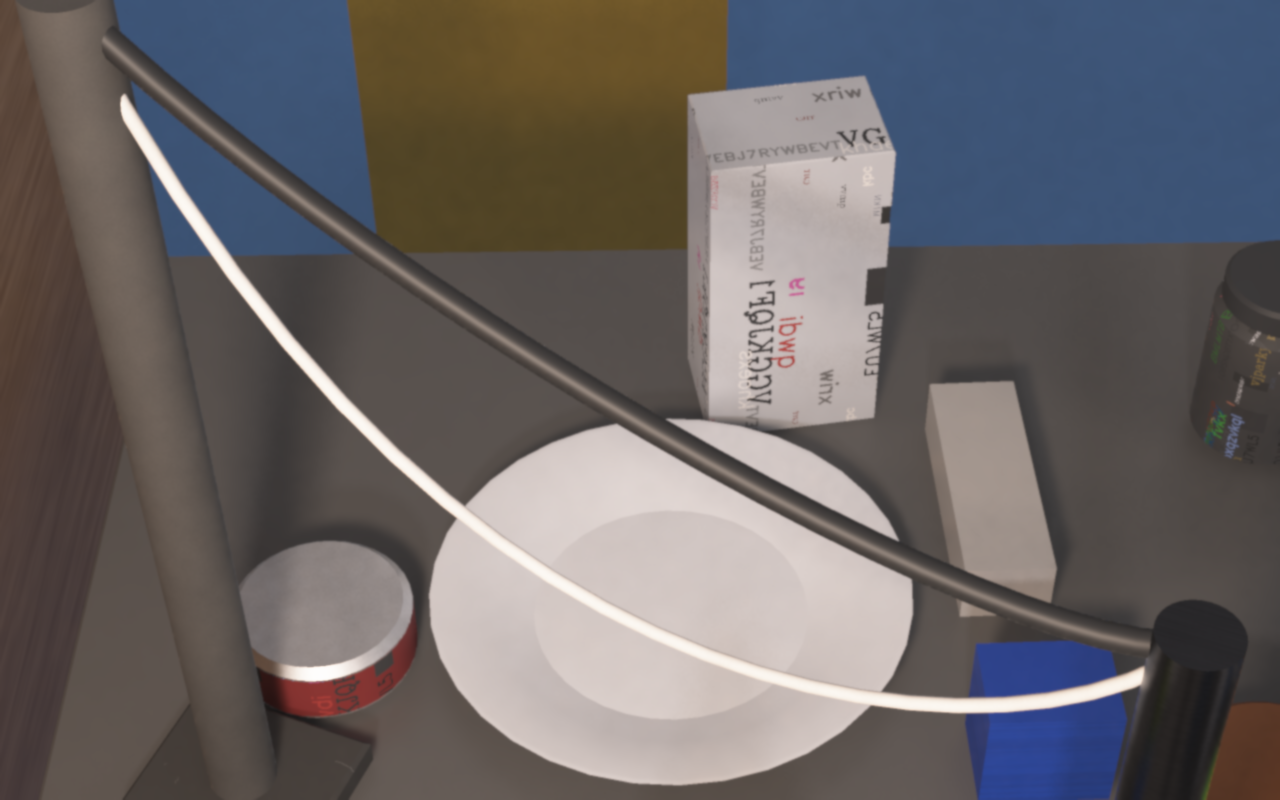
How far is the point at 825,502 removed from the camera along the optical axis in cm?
109.0

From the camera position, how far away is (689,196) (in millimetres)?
1106

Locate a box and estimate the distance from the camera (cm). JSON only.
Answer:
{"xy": [787, 252], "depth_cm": 106.5}

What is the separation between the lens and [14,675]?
1124 millimetres

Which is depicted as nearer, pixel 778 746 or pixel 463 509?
pixel 463 509

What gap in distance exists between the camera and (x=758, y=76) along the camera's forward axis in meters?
2.97

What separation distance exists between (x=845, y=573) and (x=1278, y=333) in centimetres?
23.7

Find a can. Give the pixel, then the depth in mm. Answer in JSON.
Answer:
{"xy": [329, 627], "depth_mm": 1011}

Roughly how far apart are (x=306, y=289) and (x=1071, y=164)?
1764 millimetres

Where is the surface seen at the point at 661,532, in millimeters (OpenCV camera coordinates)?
(11, 65, 1092)

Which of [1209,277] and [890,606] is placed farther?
[1209,277]

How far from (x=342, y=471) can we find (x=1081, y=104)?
197.1 cm

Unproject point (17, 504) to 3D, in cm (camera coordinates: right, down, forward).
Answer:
(-31.9, 5.4, 113.3)

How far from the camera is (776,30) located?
3.04 metres

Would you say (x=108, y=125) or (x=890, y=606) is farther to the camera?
(x=890, y=606)

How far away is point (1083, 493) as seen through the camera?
3.651 ft

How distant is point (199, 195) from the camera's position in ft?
9.19

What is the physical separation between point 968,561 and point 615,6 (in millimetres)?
1199

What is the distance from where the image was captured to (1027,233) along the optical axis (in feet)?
8.93
